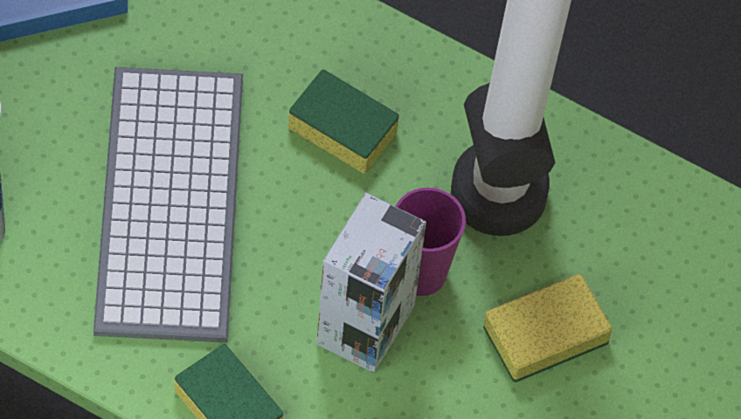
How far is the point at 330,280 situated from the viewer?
3.109 meters

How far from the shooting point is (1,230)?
127.91 inches

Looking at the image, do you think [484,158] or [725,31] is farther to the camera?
[725,31]

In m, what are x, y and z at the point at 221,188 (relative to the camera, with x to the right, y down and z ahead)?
(-0.148, -0.020, 3.293)

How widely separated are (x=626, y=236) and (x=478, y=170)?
170 millimetres

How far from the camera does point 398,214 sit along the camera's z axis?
3112mm

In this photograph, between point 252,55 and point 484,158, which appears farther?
point 252,55

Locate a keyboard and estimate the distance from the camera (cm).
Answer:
(169, 205), 328.5 cm

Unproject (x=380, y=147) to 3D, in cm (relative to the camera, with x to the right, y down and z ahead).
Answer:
(1.0, -6.2, 332.5)

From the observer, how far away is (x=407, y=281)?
3.163 meters

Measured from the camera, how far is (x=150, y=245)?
10.689ft

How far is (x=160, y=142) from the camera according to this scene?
3316mm

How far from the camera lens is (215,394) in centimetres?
316.6

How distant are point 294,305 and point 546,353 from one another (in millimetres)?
253

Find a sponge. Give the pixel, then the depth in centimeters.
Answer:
(547,327), 321.9 centimeters

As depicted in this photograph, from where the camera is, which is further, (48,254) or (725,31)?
(725,31)

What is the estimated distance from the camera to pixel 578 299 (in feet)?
10.615

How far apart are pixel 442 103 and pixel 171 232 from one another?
1.042ft

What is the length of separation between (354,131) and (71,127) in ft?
0.937
